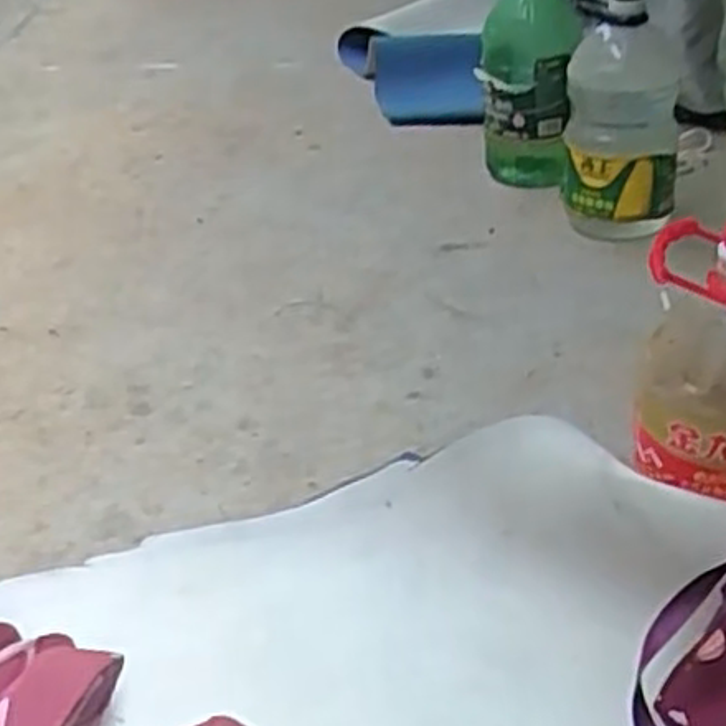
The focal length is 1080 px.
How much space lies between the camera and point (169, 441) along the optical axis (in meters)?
1.277

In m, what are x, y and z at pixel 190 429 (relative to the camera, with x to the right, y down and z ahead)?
(-0.205, 0.080, 1.289)

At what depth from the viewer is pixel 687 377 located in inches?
33.80

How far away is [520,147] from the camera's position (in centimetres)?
178.2

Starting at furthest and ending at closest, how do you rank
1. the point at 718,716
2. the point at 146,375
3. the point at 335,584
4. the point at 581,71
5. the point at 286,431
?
1. the point at 581,71
2. the point at 146,375
3. the point at 286,431
4. the point at 335,584
5. the point at 718,716

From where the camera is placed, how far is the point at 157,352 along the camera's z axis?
145.9 cm

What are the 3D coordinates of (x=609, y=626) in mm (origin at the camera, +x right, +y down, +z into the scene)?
(206, 220, 885)

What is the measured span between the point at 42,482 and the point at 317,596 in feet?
1.247

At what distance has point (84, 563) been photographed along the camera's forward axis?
3.574 feet

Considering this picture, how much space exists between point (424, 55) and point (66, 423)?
1.231 m

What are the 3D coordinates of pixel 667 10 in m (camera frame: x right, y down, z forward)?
(0.543, -0.627, 1.928)

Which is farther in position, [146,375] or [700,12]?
[700,12]

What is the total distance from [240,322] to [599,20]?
0.677 metres

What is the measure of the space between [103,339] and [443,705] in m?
0.826

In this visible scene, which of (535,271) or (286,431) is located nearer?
(286,431)

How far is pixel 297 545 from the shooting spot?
3.538ft

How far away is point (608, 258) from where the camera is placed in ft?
5.107

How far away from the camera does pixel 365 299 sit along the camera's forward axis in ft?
4.783

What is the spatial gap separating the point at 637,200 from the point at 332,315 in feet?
1.627

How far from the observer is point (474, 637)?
936 millimetres

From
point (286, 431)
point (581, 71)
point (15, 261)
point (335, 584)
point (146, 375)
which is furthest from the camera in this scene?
point (15, 261)

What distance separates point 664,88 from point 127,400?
2.824 feet

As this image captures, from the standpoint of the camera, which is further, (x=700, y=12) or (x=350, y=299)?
(x=700, y=12)
